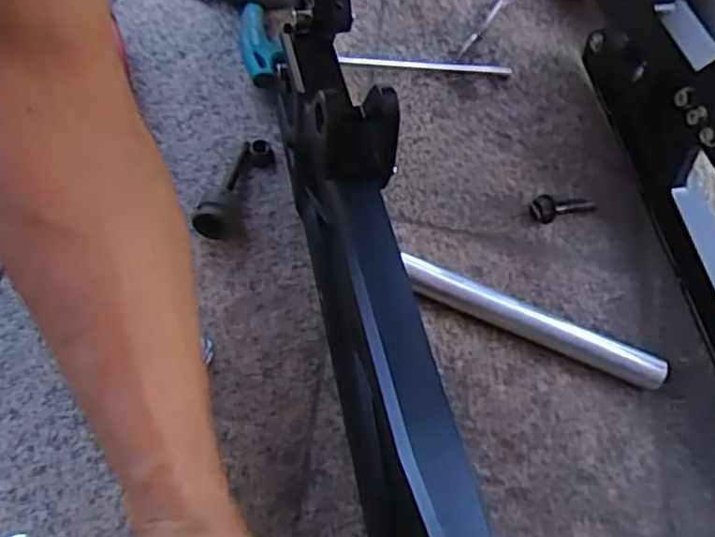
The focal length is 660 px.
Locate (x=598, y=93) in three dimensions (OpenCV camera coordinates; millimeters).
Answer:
(173, -128, 511)

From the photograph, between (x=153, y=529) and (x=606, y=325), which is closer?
(x=153, y=529)

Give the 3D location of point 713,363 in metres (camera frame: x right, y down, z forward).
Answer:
(0.214, 0.058, 0.437)

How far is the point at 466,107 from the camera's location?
49.6 centimetres

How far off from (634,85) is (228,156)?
28.0 centimetres

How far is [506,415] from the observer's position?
1.327 feet

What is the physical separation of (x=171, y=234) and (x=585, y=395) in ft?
0.87

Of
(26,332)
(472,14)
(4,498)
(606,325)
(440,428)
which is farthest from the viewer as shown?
(472,14)

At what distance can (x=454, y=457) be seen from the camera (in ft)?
0.92

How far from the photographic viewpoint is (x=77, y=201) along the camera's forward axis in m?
0.27

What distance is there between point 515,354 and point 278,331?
0.475 ft

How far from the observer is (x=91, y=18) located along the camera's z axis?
0.26m

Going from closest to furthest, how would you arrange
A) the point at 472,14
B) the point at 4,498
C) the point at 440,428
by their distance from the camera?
the point at 440,428
the point at 4,498
the point at 472,14

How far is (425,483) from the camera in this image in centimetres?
27.2

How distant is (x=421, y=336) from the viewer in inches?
11.95

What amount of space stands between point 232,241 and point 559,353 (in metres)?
0.21

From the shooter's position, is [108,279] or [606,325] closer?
[108,279]

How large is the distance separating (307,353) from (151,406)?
128 millimetres

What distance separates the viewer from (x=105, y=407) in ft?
0.93

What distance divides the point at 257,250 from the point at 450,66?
0.21 m

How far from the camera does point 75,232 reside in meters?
0.27

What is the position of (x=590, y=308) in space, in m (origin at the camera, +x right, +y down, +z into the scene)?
(0.144, 0.025, 0.443)

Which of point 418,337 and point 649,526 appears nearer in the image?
point 418,337
